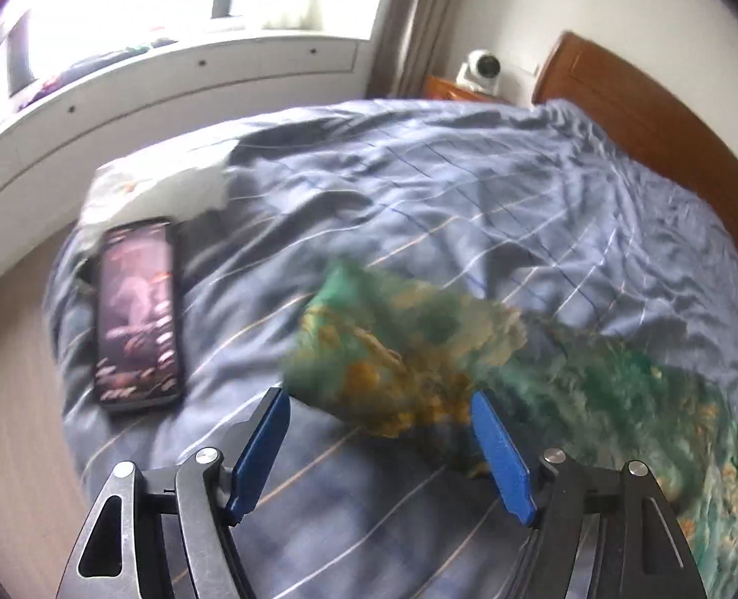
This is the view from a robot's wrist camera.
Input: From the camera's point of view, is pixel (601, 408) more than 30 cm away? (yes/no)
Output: no
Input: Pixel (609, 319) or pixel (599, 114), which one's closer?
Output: pixel (609, 319)
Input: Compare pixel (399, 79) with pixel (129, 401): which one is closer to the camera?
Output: pixel (129, 401)
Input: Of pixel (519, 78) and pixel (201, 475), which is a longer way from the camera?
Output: pixel (519, 78)
